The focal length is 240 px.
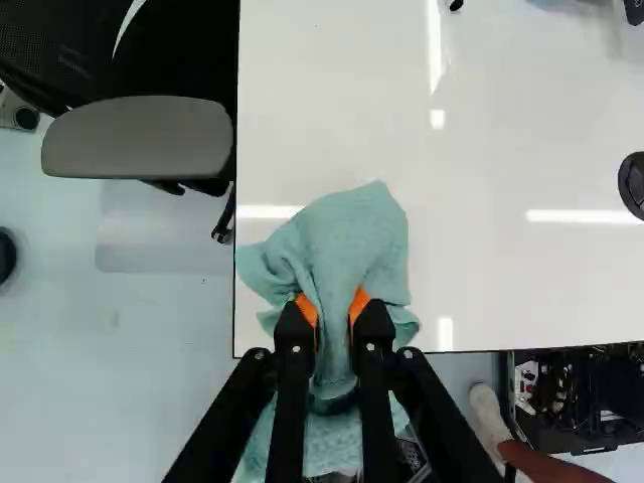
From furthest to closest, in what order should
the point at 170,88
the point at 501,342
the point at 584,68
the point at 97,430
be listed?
the point at 97,430 > the point at 170,88 > the point at 584,68 > the point at 501,342

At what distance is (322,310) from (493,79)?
353 mm

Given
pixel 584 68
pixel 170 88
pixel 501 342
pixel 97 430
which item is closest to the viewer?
pixel 501 342

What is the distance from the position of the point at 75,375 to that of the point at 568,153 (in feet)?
5.395

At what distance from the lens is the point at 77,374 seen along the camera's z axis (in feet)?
3.179

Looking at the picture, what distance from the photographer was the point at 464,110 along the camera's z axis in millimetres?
285

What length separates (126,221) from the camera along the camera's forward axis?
3.361 ft

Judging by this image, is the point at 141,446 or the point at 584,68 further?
the point at 141,446

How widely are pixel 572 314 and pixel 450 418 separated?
288 mm

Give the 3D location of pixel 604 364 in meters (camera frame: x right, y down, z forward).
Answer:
(0.994, 0.414, 0.841)

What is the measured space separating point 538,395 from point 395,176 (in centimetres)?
111.3

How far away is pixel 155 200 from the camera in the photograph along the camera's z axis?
1.034 m

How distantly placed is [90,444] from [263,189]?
1.444 m

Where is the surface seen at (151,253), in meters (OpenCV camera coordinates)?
(-0.767, 0.007, 1.018)

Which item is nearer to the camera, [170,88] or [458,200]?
[458,200]

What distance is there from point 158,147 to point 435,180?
314 mm

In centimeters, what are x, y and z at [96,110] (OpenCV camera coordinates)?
(-28.1, -16.8, 27.8)

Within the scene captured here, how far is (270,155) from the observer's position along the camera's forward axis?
0.276 meters

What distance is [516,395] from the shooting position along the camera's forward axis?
91.6cm

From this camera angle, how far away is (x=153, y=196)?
1.035m

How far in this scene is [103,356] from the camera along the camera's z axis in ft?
3.212

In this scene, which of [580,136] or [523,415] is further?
[523,415]

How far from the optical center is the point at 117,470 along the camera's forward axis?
94.9 cm
